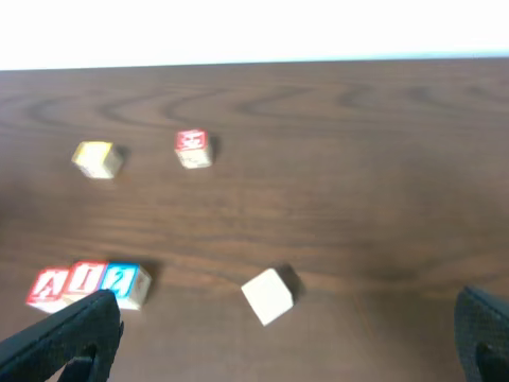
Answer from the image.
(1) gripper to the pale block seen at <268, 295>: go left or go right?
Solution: Left.
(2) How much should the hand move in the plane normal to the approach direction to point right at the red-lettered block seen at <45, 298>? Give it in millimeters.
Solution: Left by 203 millimeters / down by 135 millimeters.
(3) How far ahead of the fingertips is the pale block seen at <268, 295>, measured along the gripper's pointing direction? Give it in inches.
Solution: 5.8 inches.
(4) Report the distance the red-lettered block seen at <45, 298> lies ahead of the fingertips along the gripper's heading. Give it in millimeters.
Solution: 153 millimeters.
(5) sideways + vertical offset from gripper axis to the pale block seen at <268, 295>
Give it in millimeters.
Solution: Left by 11 millimeters / down by 123 millimeters.
